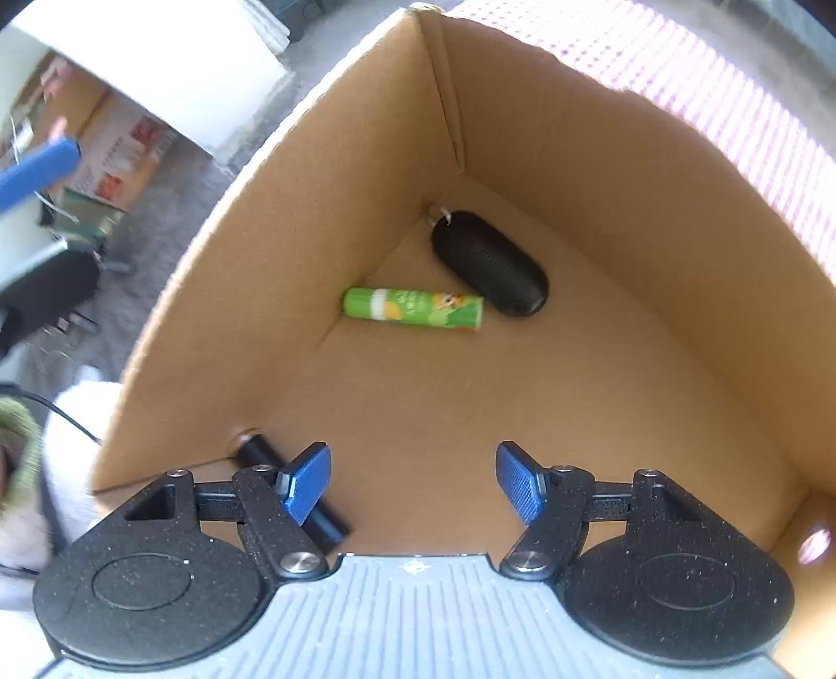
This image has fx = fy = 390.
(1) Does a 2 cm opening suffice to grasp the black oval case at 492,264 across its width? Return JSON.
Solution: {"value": false}
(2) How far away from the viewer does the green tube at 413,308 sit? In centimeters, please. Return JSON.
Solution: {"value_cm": 17}
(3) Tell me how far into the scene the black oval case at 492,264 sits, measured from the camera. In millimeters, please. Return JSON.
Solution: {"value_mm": 166}
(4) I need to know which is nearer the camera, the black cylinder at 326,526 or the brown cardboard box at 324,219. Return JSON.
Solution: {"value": "brown cardboard box"}
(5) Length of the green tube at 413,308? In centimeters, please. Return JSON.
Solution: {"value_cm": 7}
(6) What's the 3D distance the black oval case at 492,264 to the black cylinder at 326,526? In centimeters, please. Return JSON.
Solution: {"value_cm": 15}
